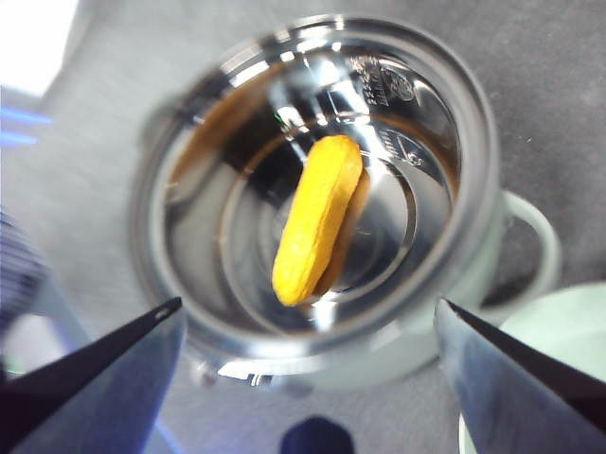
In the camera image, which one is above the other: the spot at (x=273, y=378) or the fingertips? In the camera image, the fingertips are above the spot at (x=273, y=378).
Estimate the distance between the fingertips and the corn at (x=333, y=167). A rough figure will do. Something like 18 cm.
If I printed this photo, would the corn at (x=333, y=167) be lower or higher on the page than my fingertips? In the photo, the corn at (x=333, y=167) appears higher than the fingertips.
